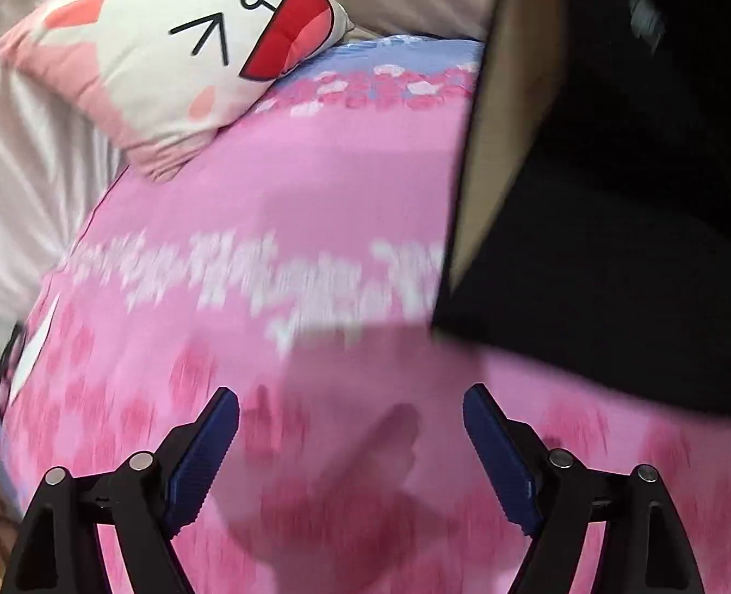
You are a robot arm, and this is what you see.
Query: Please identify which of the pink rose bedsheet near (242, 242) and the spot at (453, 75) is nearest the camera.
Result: The pink rose bedsheet near (242, 242).
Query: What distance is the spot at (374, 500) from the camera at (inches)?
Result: 4.6 inches.
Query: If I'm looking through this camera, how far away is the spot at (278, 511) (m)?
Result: 0.120 metres.
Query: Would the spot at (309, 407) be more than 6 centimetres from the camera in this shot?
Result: Yes.
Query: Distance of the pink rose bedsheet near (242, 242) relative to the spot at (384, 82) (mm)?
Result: 254 millimetres.
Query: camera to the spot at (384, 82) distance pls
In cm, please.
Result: 32.5 centimetres.
